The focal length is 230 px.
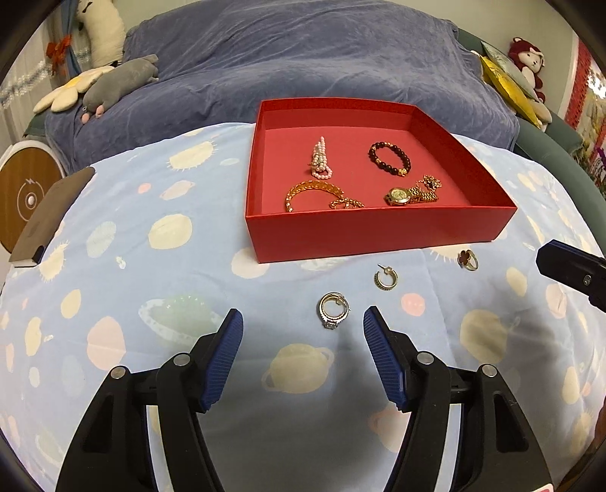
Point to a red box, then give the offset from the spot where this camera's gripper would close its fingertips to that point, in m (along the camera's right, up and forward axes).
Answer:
[378, 235], offset (0.054, 0.049, 0.032)

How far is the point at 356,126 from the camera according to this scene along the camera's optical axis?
317 millimetres

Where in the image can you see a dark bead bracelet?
(390,157)

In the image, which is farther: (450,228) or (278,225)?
(450,228)

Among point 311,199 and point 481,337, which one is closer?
point 481,337

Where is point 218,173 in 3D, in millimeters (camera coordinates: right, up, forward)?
(-98, 93, 245)

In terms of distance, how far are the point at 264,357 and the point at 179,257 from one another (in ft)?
0.35

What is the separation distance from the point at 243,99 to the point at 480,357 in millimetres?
828

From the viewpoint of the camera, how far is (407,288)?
0.16 meters

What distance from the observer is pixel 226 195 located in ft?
0.73

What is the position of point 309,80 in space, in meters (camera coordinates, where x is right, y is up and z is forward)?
(0.015, 0.565, 0.610)

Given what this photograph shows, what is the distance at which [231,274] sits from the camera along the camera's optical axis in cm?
16.8

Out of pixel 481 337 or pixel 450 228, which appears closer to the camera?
pixel 481 337

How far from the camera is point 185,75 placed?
2.330 feet

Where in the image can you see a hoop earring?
[386,278]

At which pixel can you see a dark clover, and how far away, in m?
[467, 260], 0.173 m

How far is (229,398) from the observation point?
0.12 m

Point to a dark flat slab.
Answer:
(49,215)

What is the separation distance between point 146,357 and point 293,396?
10.4 cm

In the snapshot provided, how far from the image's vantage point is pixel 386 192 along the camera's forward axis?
0.23 m

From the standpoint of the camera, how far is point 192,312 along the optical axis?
14.8 cm

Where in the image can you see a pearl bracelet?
(320, 159)

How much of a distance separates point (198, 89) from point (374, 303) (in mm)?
845
